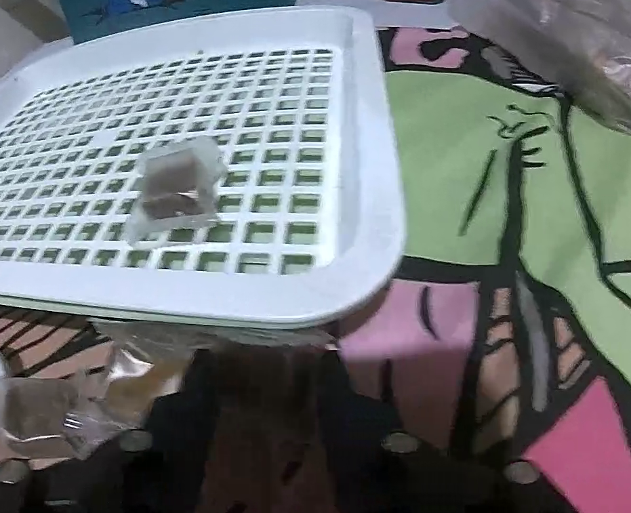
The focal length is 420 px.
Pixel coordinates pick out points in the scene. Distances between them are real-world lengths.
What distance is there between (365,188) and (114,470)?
107mm

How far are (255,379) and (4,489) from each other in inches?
3.08

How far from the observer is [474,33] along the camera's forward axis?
0.285 m

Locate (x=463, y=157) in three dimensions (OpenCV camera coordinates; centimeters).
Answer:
(7.4, -4.8, 19.4)

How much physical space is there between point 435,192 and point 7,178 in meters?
0.250

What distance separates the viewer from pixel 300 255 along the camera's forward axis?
0.149 meters

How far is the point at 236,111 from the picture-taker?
220 millimetres

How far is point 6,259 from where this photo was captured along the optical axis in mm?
159

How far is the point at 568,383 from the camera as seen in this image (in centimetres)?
11.7

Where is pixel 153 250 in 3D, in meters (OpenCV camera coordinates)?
(-0.063, -0.002, 0.155)

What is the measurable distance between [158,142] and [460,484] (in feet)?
0.679

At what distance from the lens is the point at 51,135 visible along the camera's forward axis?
23.3 centimetres

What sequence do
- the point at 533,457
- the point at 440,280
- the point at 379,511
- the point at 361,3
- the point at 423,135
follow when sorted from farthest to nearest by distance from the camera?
1. the point at 361,3
2. the point at 423,135
3. the point at 440,280
4. the point at 533,457
5. the point at 379,511

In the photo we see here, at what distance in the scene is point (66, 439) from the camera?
0.105 metres

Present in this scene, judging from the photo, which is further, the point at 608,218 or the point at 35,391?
the point at 608,218

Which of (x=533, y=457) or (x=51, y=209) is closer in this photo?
(x=533, y=457)

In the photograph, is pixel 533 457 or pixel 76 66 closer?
pixel 533 457

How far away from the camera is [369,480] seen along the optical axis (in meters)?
0.072

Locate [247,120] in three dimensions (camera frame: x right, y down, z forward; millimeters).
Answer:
(-35, -72, 212)

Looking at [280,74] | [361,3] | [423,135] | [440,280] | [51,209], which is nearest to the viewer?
[440,280]

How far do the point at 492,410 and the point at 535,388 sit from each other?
18mm

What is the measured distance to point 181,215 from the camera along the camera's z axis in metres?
0.149
